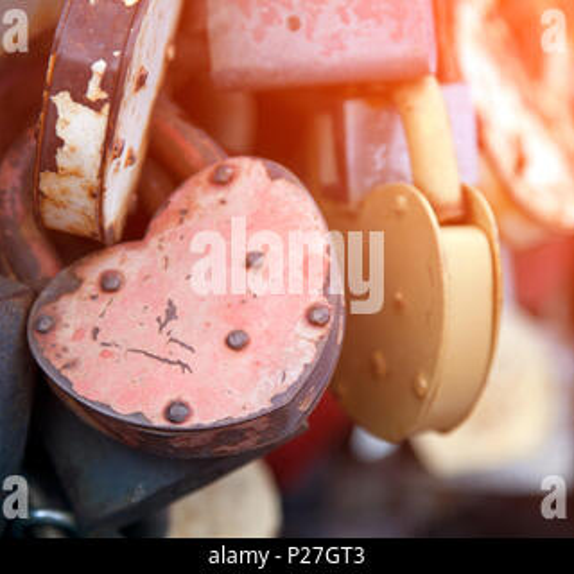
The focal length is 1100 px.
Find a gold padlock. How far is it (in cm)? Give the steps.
Position in the image: (424, 289)
Edges: (409, 436), (434, 81)
Size in pixels = sqrt((434 - 409)^2 + (436 - 81)^2) = 356 px
Physical size: about 8.3 cm
Distance = focal length * physical size / size in pixels = 1100 * 8.3 / 356 = 25.6 cm
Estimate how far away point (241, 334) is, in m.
0.227
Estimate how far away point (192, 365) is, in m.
0.227
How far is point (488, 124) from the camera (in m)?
0.294
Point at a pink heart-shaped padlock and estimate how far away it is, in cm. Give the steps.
Position in the image: (201, 320)
Edges: (72, 406), (327, 230)
Size in pixels = sqrt((327 - 72)^2 + (406 - 230)^2) = 310 px
Physical size: about 6.5 cm
Distance = focal length * physical size / size in pixels = 1100 * 6.5 / 310 = 23.1 cm
